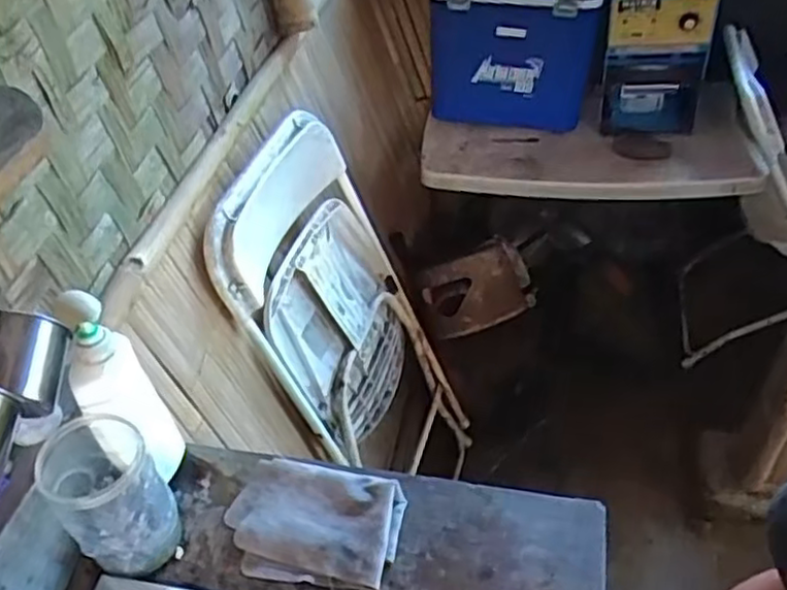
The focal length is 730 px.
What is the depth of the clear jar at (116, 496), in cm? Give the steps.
Endpoints: (61, 425), (161, 568)
Actual size: about 17.1 cm
Size in the image = sqrt((161 - 61)^2 + (568 - 425)^2) = 174 px
Distance = focal length * actual size / size in the image = 730 * 17.1 / 174 = 71.7 cm
